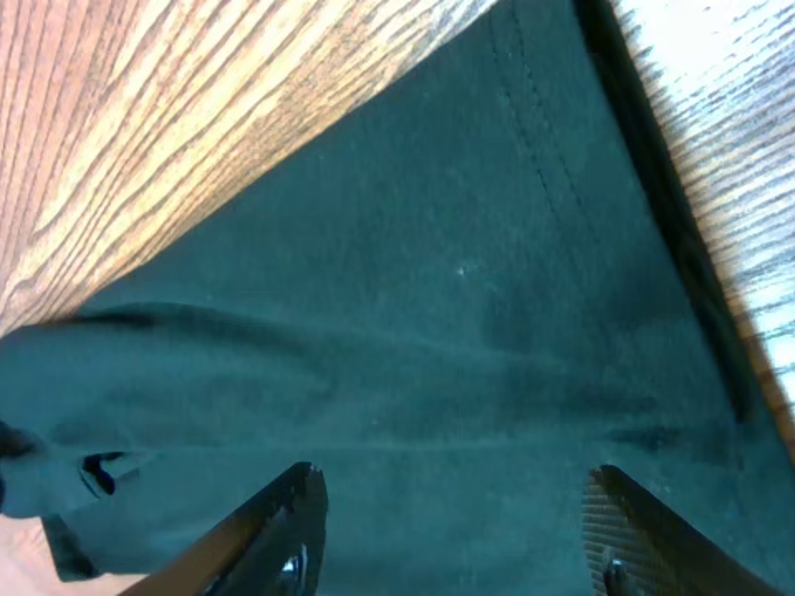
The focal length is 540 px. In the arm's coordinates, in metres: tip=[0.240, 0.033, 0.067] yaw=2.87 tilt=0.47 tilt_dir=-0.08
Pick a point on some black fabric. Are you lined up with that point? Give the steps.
Black fabric: pixel (414, 325)
Where the gripper would land: (564, 313)
Error right in the picture ≈ -0.045 m
Error up in the picture ≈ -0.016 m
Picture right, in the arm's axes = (cos(yaw), sin(yaw)) = (cos(2.87), sin(2.87)) = (-0.963, 0.268)
Picture up, in the arm's axes = (-sin(yaw), cos(yaw)) = (-0.268, -0.963)
Move = error right × picture right + error up × picture up = -0.045 × (-0.963, 0.268) + (-0.016) × (-0.268, -0.963) = (0.048, 0.003) m
New position = tip + move = (0.240, 0.033) + (0.048, 0.003) = (0.288, 0.036) m
Distance to move = √(0.048² + 0.003²) = 0.048 m
Lined up (within 0.02 m)? 0.048 ≥ 0.02, so no
